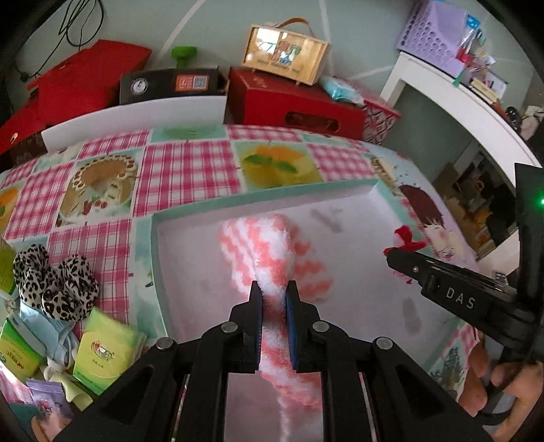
Prompt: How far apart are the yellow carry box at (x=286, y=54) and the fluffy pink-and-white zigzag cloth at (x=272, y=248) in real space, point to point (mm)?
Response: 522

Prompt: From the camera's viewpoint, is the yellow carry box at (x=286, y=54) closer in than point (x=303, y=150)?
Response: No.

Prompt: How far would I have to move to get from point (x=250, y=112) to the checked tablecloth at (x=184, y=170) in a straight line (mm)?
Response: 226

Prompt: Please verify whether the lens is less than 60 millimetres from the fluffy pink-and-white zigzag cloth at (x=272, y=248).
Response: No.

Prompt: How far does the camera sit from point (x=175, y=115) (mm)?
Response: 296

Prompt: what depth is point (x=409, y=113) at
(Unit: mm)
Response: 721

Prompt: distance from camera to point (x=250, y=112) (mm)?
Response: 368

Prompt: Assess if point (x=202, y=66) is at a larger distance from the camera than the checked tablecloth at (x=184, y=170).
Response: Yes.

